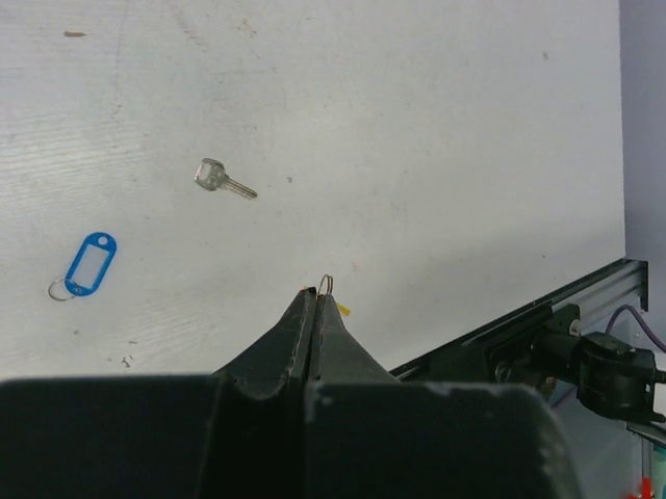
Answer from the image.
A puck slides from the silver key seen at (211, 176) horizontally toward the right border of the image. Will it go over the image's central vertical line?
1: yes
2: no
1
If the camera panned right, would the blue tag seen at (84, 276)'s distance from the centre of the view grow?
1: yes
2: no
1
Taking x to grow rightward, would the offset dx = x_object - x_centre for the silver key seen at (211, 176) be negative or positive?
1: positive
2: negative
2
